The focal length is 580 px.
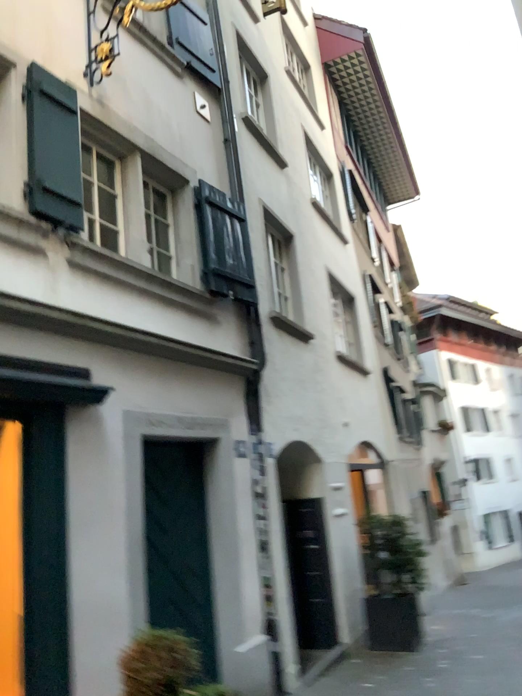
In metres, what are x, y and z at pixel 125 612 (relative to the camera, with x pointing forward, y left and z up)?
(3.79, 0.87, -1.76)

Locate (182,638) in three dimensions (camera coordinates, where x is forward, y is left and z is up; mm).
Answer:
(3326, 442, -1698)

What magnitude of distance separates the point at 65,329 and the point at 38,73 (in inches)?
71.9

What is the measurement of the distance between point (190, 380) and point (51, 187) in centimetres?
190

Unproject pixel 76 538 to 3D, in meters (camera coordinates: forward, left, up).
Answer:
(3.58, 1.13, -1.21)

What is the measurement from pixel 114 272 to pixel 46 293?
747 millimetres

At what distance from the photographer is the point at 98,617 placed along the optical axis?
11.8 ft

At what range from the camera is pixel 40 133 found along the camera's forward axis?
13.0 ft

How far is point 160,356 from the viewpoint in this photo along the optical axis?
4.68 meters

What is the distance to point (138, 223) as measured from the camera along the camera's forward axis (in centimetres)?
500

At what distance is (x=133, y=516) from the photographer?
406 cm

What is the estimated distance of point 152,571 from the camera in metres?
4.02

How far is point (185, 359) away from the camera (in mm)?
4941

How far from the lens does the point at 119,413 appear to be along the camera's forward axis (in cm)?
412

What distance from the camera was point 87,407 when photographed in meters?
3.85
